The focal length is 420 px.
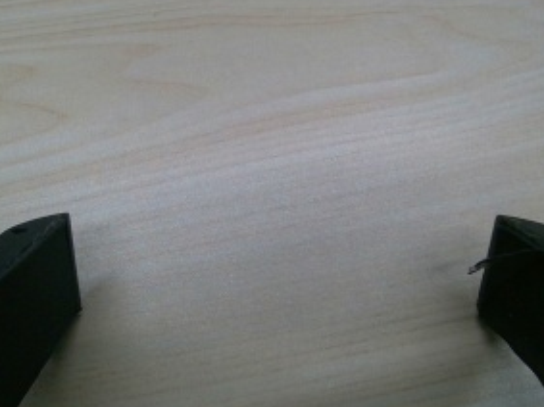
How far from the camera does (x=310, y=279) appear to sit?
104mm

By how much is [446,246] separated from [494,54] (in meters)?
0.073

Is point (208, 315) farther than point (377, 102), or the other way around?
point (377, 102)

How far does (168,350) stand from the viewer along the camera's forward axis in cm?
9.5

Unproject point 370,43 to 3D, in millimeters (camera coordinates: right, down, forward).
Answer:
(32, -53, 141)

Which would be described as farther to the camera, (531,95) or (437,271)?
(531,95)

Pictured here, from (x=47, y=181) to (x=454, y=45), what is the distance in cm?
13.4

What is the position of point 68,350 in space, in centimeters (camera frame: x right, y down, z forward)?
(-4.8, 3.4, 9.3)

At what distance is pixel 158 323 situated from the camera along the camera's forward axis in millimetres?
97

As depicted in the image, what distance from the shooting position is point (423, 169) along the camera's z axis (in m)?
0.120

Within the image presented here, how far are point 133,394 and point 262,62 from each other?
4.04 inches

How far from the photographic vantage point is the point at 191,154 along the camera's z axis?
118mm

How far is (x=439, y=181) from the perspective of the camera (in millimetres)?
119

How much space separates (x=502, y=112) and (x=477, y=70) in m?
0.017

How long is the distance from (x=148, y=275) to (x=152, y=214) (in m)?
0.017

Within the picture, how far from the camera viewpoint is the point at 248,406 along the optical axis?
91 millimetres

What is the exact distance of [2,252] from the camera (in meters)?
0.067

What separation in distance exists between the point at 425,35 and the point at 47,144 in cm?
12.6

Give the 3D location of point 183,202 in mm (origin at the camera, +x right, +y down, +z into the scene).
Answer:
(-24, 0, 111)

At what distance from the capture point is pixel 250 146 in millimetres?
120

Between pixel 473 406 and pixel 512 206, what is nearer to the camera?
pixel 473 406
